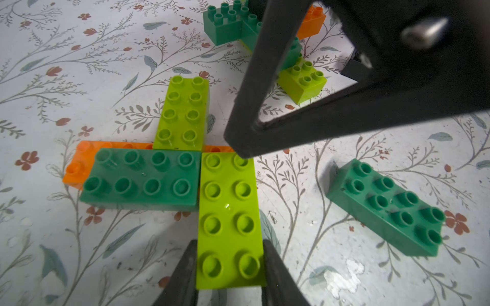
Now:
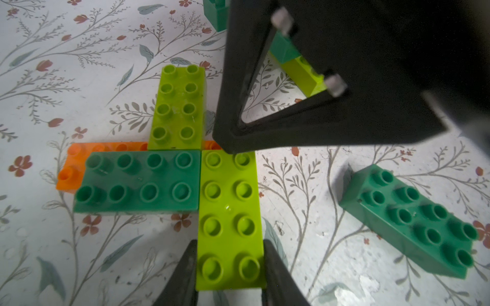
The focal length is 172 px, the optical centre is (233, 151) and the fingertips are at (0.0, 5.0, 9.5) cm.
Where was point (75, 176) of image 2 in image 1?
[82, 171]
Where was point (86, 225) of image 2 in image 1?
[90, 214]
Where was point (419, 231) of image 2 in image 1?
[395, 215]
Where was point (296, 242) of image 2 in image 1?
[288, 230]
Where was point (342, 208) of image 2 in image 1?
[329, 200]
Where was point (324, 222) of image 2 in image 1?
[313, 211]
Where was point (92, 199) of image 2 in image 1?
[99, 189]
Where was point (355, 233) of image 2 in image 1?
[341, 221]
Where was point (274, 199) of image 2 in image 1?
[267, 191]
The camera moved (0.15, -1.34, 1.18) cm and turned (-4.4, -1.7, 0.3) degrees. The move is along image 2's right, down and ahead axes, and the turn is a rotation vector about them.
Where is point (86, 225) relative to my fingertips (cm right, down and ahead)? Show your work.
Same point in image 1: (90, 214)
Lens distortion: small
With the camera's turn undone = (90, 214) rotated by (4.4, 1.7, -0.3) degrees = (102, 199)
Disparity in y = 199 − 225 = -26 px
Pixels from centre = 199 − 151 = 48 px
Depth = (focal length × move down − pixels from centre × move ahead) / disparity = (172 × (-1.34) − 48 × 1.18) / (-26) = (-230.48 − 56.64) / (-26) = -287.12 / (-26) = 11.0 cm
Right of the camera ≈ -9.4 cm
Down from the camera ≈ 4.4 cm
From the fingertips = (right, down, depth) − fingertips = (-9.4, 4.4, 11.0) − (0.0, 5.0, 9.5) = (-9.4, -0.6, 1.5) cm
Between the fingers? no
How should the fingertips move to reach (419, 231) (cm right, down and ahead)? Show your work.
Same point in image 1: (395, 215)
Lens distortion: small
With the camera's turn undone = (395, 215) rotated by (4.4, 1.7, -0.3) degrees = (401, 201)
Disparity in y = 201 − 231 = -30 px
Pixels from centre = 201 − 151 = 50 px
Depth = (focal length × move down − pixels from centre × move ahead) / disparity = (172 × (-1.34) − 50 × 1.18) / (-30) = (-230.48 − 59) / (-30) = -289.48 / (-30) = 9.6 cm
Right of the camera ≈ 10.5 cm
Down from the camera ≈ 4.2 cm
From the fingertips = (right, down, depth) − fingertips = (10.5, 4.2, 9.6) − (0.0, 5.0, 9.5) = (10.5, -0.8, 0.1) cm
Between the fingers? no
